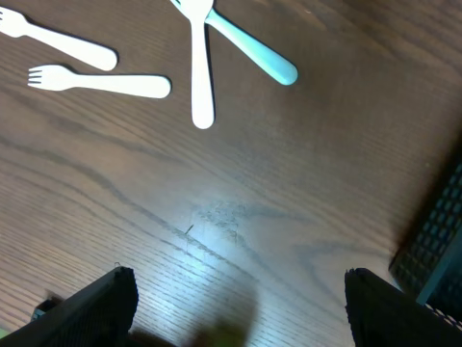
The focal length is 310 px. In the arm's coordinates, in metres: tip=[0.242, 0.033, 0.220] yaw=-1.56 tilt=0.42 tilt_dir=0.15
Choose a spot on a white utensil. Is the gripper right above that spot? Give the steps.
White utensil: at (52, 77)
Where the gripper would land: (250, 198)
Offset right in the image ≈ -0.216 m
Offset up in the image ≈ 0.127 m
Image right, in the arm's axes = (cos(yaw), sin(yaw)) = (cos(-1.56), sin(-1.56)) = (0.011, -1.000)
Image up, in the arm's axes = (-sin(yaw), cos(yaw)) = (1.000, 0.011)
Move = offset right * image right + offset up * image up = -0.216 * (0.011, -1.000) + 0.127 * (1.000, 0.011) = (0.125, 0.217) m
Target = tip + move = (0.242, 0.033) + (0.125, 0.217) = (0.367, 0.250) m
Distance to move = sqrt(0.125^2 + 0.217^2) = 0.250 m
Lined up (within 0.02 m)? 0.250 >= 0.02, so no
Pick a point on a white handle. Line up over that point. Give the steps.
White handle: at (98, 56)
Where the gripper would land: (250, 198)
Offset right in the image ≈ -0.162 m
Offset up in the image ≈ 0.149 m
Image right, in the arm's axes = (cos(yaw), sin(yaw)) = (cos(-1.56), sin(-1.56)) = (0.011, -1.000)
Image up, in the arm's axes = (-sin(yaw), cos(yaw)) = (1.000, 0.011)
Move = offset right * image right + offset up * image up = -0.162 * (0.011, -1.000) + 0.149 * (1.000, 0.011) = (0.147, 0.164) m
Target = tip + move = (0.242, 0.033) + (0.147, 0.164) = (0.389, 0.197) m
Distance to move = sqrt(0.147^2 + 0.164^2) = 0.220 m
Lined up already (within 0.02 m)? 0.220 >= 0.02, so no
